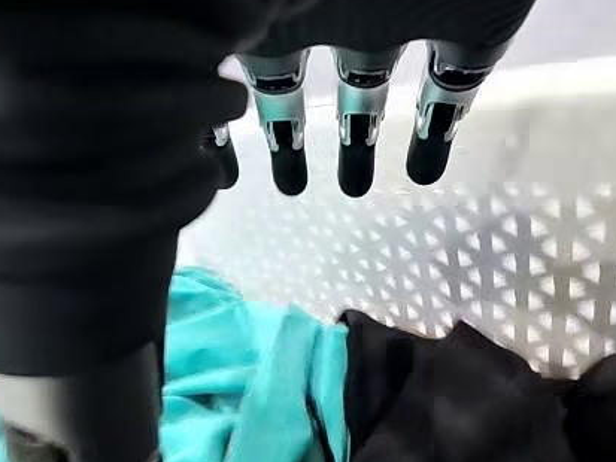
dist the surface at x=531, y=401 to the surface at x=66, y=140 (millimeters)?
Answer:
Approximately 175 millimetres
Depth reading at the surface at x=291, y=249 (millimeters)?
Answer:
Approximately 303 millimetres
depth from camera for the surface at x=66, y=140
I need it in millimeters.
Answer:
Approximately 50 millimetres
